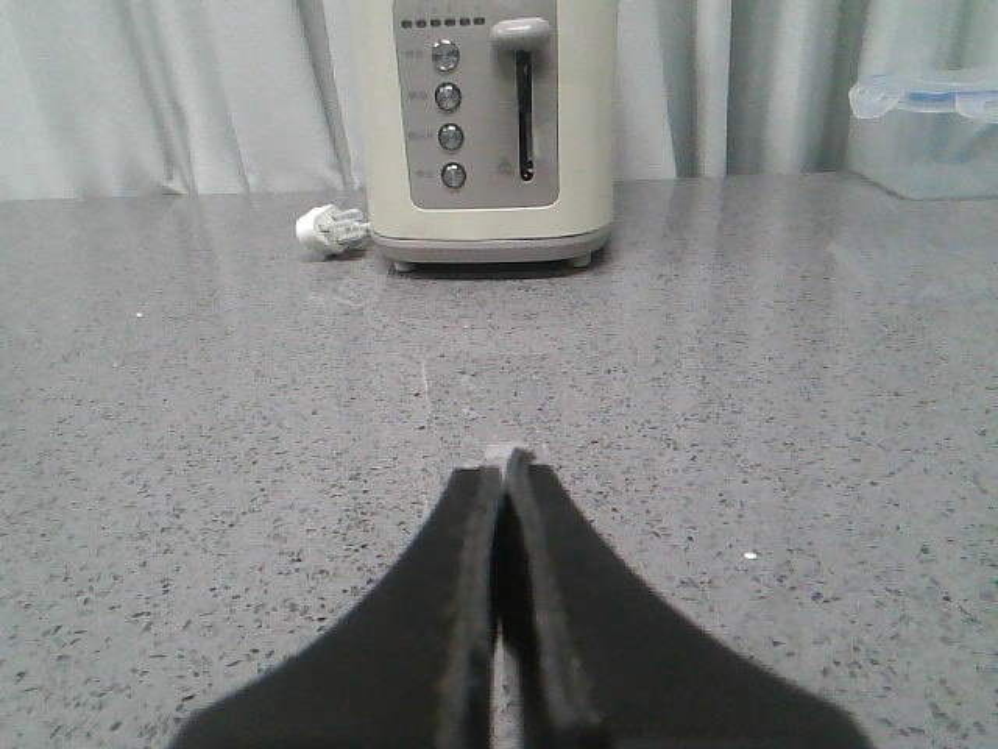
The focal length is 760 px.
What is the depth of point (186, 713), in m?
0.18
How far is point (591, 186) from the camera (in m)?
0.43
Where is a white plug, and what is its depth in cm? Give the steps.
Pixel: (331, 230)
Endpoints: (332, 205), (332, 253)
Apparent span = 253 - 205 = 48 px
Real span ~ 3.3 cm
Depth = focal length * real span / apparent span = 760 * 3.3 / 48 = 52.2 cm
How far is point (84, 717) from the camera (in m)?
0.19
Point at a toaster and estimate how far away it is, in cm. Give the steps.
Pixel: (487, 94)
Endpoints: (365, 135), (610, 135)
Apparent span = 610 - 365 = 245 px
Real span ~ 13.6 cm
Depth = focal length * real span / apparent span = 760 * 13.6 / 245 = 42.2 cm
